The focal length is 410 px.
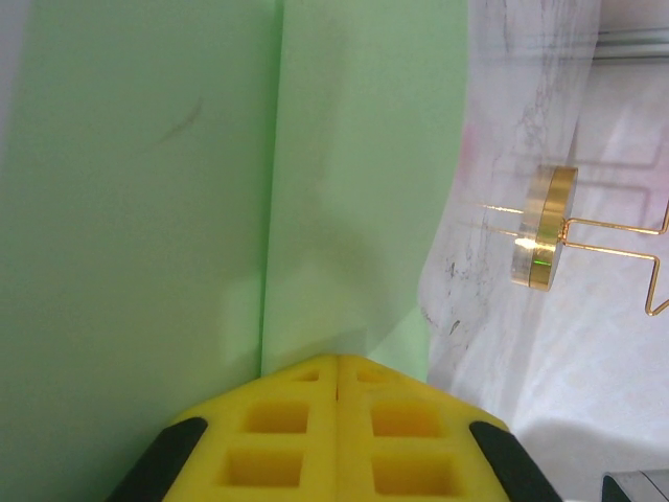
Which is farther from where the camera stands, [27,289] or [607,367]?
[607,367]

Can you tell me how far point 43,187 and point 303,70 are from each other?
0.044m

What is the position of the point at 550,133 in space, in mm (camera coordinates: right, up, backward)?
(195, 104, -364)

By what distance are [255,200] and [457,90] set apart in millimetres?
63

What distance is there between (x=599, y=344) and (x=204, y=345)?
25.38 inches

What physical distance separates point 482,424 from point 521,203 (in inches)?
11.08

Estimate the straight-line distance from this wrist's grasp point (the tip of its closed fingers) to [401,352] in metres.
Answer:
0.029

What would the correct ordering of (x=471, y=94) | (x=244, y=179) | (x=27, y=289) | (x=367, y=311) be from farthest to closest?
1. (x=471, y=94)
2. (x=367, y=311)
3. (x=244, y=179)
4. (x=27, y=289)

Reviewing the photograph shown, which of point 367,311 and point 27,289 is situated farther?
point 367,311

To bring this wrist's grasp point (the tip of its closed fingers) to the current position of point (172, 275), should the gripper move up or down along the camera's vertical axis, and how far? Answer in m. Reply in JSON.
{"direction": "up", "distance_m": 0.026}

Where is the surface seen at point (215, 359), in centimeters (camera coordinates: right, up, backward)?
(-2.0, -1.9, -7.0)

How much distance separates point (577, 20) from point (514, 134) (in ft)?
0.696

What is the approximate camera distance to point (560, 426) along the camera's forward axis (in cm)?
57.9

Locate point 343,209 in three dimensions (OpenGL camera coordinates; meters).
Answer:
(0.002, 0.008, -0.083)

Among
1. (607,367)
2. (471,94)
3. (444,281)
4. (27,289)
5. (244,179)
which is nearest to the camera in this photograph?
(27,289)

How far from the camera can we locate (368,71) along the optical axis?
79 millimetres

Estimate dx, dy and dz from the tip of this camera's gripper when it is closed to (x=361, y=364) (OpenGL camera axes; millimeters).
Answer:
(5, 6, 12)

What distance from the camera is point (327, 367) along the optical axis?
0.082m

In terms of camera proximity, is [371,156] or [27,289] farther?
[371,156]

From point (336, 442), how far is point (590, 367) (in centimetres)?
63.9

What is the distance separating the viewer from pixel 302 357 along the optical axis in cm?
8.4

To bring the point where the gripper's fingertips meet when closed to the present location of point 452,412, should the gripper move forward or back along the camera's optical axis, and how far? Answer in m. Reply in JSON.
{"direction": "back", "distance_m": 0.030}

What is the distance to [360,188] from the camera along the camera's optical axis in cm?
8.5

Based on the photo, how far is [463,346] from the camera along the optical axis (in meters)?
0.241

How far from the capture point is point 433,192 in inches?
4.15

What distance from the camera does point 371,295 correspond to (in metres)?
0.097

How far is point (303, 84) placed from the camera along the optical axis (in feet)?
0.230
